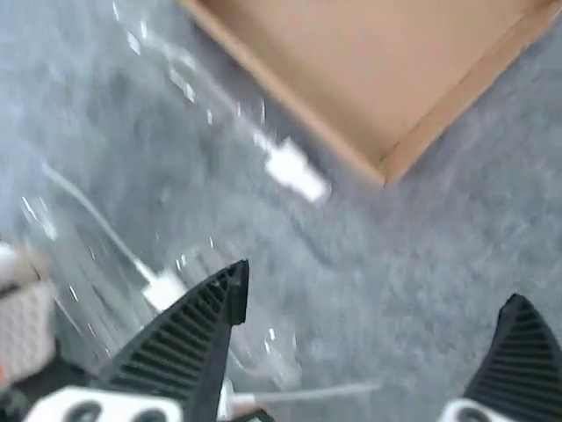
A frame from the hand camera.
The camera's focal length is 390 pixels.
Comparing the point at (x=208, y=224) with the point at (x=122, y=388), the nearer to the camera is the point at (x=122, y=388).
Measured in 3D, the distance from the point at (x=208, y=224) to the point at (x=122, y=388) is 191 millimetres.
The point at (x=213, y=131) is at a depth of 260 millimetres.
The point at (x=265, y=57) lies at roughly 252 millimetres from the camera.
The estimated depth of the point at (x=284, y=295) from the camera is 272 millimetres.
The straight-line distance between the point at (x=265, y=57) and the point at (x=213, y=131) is 57 millimetres.
